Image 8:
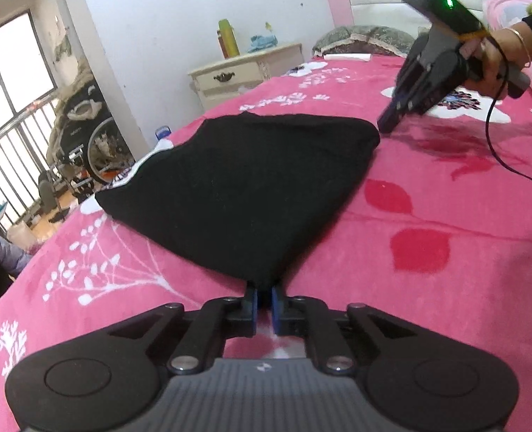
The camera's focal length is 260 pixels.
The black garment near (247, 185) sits 23.8 centimeters from the camera.
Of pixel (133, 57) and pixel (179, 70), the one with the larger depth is pixel (179, 70).
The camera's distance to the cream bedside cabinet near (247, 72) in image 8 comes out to 114.4 centimeters.
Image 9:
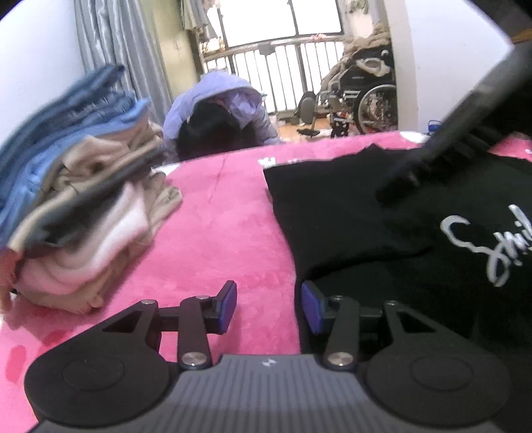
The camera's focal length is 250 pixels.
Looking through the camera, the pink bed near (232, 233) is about 24.7 centimeters away.
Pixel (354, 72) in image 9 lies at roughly 140.3 centimeters from the camera.
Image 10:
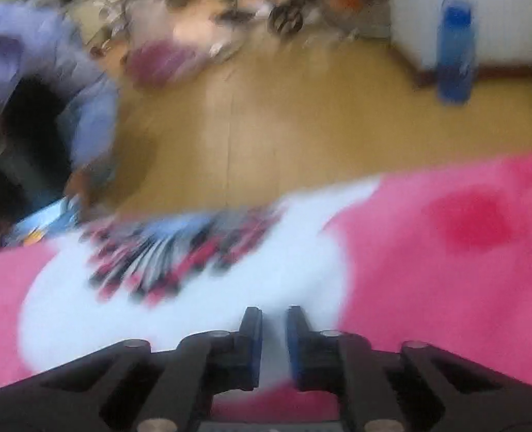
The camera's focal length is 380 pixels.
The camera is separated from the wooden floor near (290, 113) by 113.3 centimeters.
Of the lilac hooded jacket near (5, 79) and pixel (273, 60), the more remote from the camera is pixel (273, 60).
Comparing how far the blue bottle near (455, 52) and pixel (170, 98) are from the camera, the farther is pixel (170, 98).
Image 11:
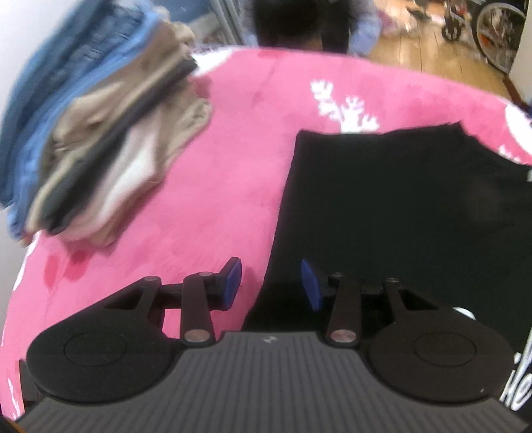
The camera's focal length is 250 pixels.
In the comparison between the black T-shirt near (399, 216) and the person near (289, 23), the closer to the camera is the black T-shirt.
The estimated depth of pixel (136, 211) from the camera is 26.5 centimeters.
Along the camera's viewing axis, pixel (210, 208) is 24.8 centimeters out.
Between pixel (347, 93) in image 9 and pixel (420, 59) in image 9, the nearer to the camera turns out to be pixel (420, 59) in image 9.
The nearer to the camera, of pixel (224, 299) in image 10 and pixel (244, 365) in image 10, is pixel (244, 365) in image 10.
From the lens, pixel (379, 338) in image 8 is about 6.8 centimeters away.
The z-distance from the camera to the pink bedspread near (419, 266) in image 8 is 14.9 centimeters.
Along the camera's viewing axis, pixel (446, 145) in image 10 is 91.6 centimeters out.
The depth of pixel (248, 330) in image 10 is 10.2 centimeters.
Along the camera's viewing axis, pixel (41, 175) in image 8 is 146.7 centimeters out.
